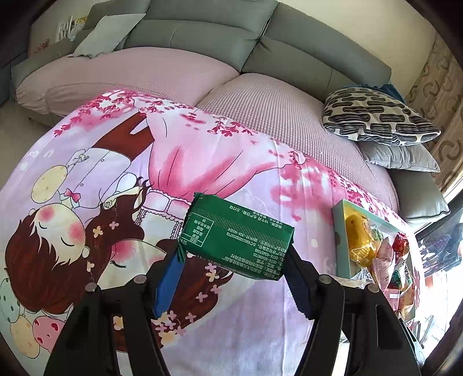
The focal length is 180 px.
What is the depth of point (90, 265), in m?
0.133
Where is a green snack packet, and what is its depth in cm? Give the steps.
Position in the image: (240, 239)
Opposite edges: (185, 218), (284, 257)
Size in pixels = √((284 - 185)² + (257 - 218)²) = 106 px
Physical size ≈ 6.5 cm
Distance from the camera = focal length · physical size / size in pixels = 180 · 6.5 / 106 = 11.0 cm
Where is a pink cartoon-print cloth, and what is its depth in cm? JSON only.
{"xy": [106, 187], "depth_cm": 17.4}
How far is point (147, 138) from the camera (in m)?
0.233
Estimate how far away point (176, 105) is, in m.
0.314
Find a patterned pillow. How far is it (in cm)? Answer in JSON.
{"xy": [357, 114], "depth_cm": 39.0}
